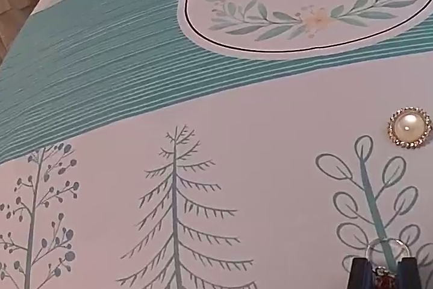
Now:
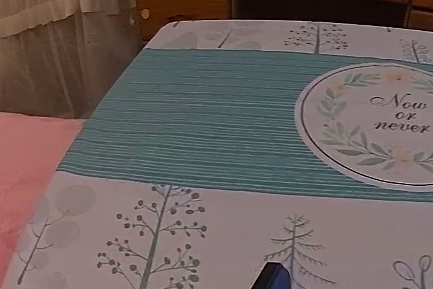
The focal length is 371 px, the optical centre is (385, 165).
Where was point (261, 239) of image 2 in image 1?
[136, 176]
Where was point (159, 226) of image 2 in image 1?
[34, 202]
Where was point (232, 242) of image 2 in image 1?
[105, 191]
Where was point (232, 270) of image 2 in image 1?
[107, 230]
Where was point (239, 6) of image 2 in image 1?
out of view
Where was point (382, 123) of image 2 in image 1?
out of view
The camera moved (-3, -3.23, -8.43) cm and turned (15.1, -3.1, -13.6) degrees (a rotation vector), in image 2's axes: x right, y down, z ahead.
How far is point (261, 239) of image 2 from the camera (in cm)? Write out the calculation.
Same point in image 1: (136, 176)
Lens distortion: too large to triangulate
Estimated depth ≈ 23.6 cm
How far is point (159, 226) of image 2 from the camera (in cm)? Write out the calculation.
Same point in image 1: (34, 202)
Lens distortion: too large to triangulate
Estimated depth ≈ 22.7 cm
